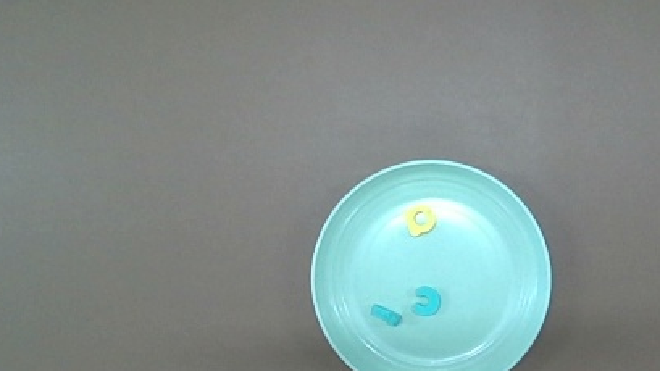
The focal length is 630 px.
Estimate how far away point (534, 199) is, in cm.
53.5
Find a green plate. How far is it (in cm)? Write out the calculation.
Pixel: (433, 275)
Edges: (312, 279), (551, 279)
Apparent size = 551 - 312 = 239 px
Real size ≈ 19.7 cm
Distance from the camera = focal length × real size / apparent size = 630 × 19.7 / 239 = 51.9 cm
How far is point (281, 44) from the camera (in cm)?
54.0
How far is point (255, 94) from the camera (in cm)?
54.2
